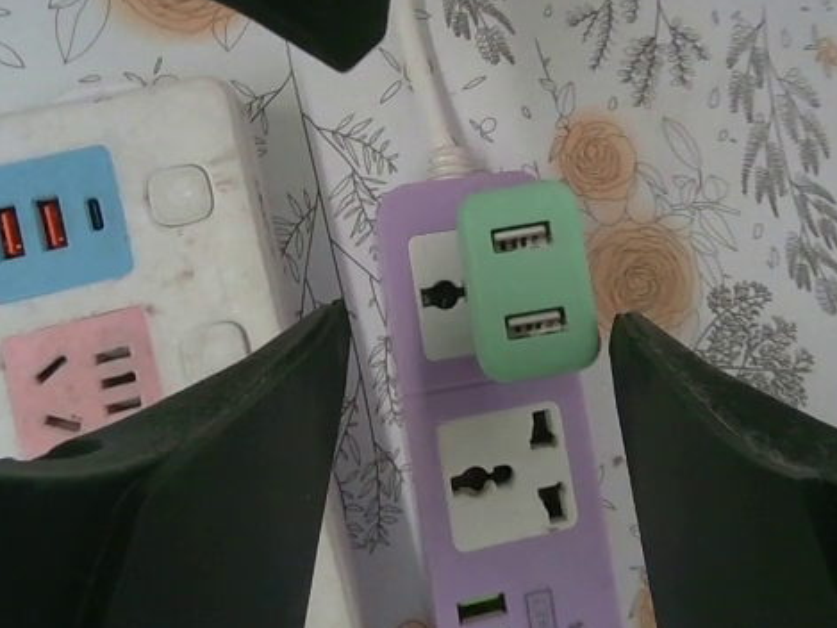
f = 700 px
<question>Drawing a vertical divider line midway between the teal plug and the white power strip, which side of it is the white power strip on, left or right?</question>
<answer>left</answer>
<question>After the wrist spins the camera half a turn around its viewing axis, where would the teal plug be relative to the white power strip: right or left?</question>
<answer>left</answer>
